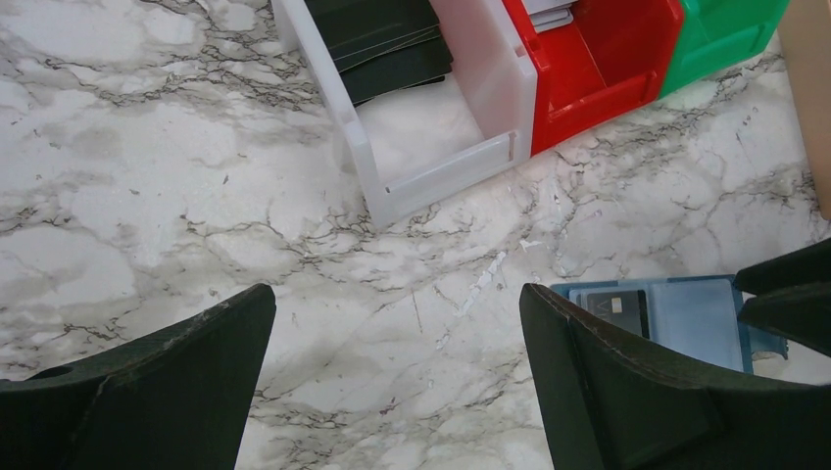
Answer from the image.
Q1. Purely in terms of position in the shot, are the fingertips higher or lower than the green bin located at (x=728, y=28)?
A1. lower

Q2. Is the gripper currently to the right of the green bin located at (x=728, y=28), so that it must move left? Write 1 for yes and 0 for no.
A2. 0

